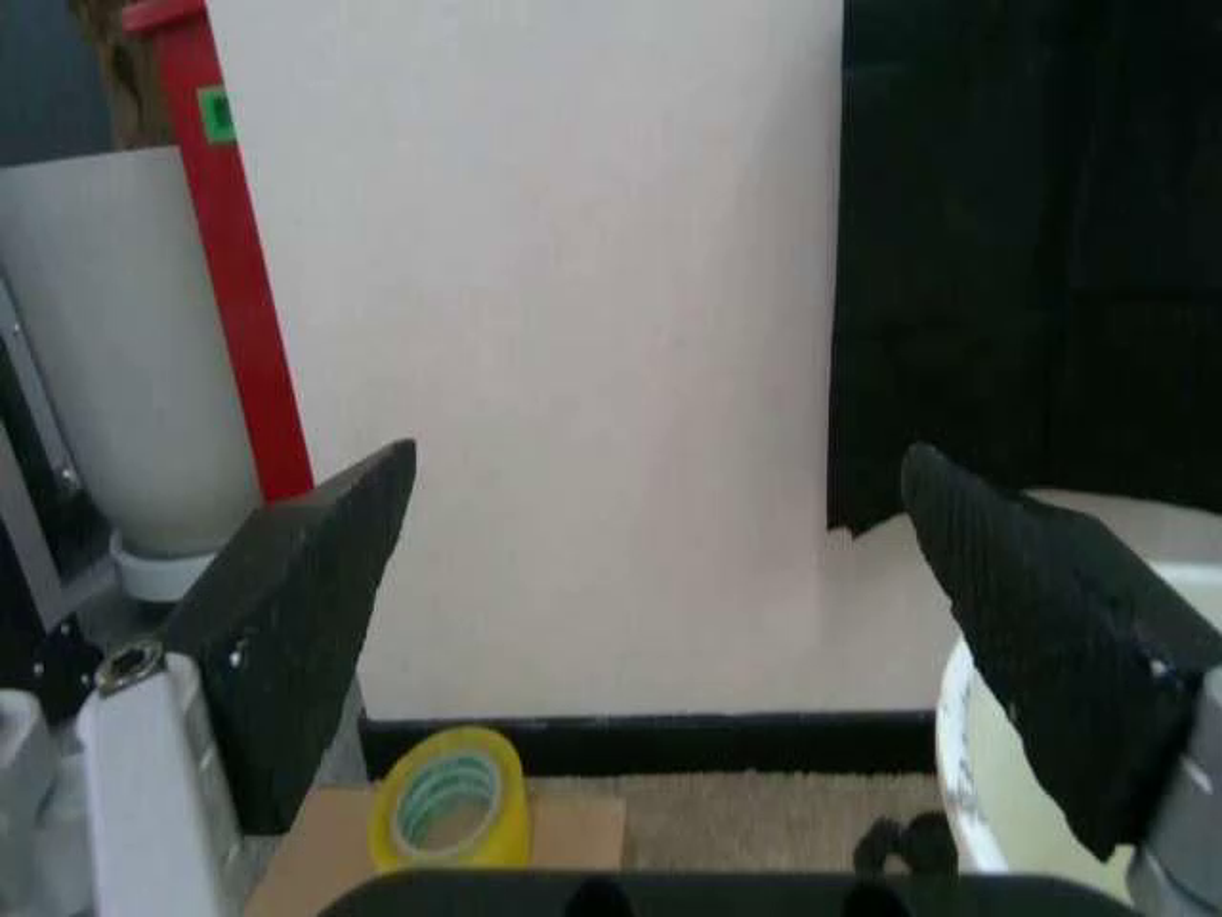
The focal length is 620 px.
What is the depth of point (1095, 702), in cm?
7.6
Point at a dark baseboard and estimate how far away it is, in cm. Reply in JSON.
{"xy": [816, 744], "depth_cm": 56.5}
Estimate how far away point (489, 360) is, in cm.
51.1
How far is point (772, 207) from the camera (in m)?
0.45
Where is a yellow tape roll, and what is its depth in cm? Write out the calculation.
Location: (451, 801)
Edge pixels: (375, 802), (526, 795)
Apparent size = sqrt((526 - 375)**2 + (802 - 795)**2) = 151 px
True size ~ 12.7 cm
Depth = focal length * true size / apparent size = 620 * 12.7 / 151 = 52.1 cm
